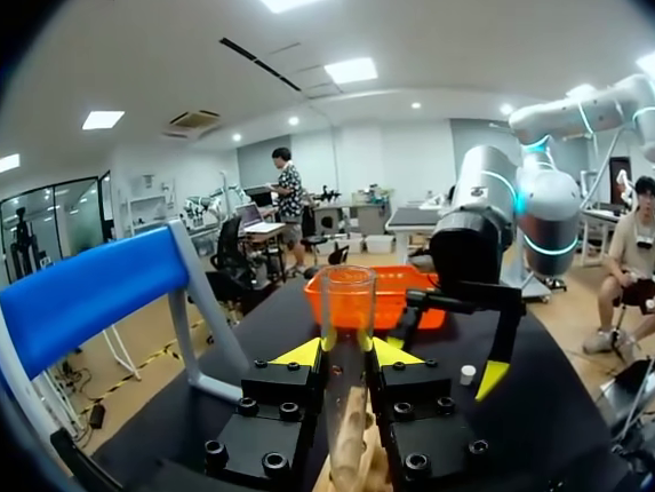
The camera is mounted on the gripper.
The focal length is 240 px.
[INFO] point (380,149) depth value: 477.7cm
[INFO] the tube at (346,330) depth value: 9.7cm
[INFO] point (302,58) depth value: 215.6cm
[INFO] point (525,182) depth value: 25.7cm
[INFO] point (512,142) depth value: 385.0cm
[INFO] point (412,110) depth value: 392.6cm
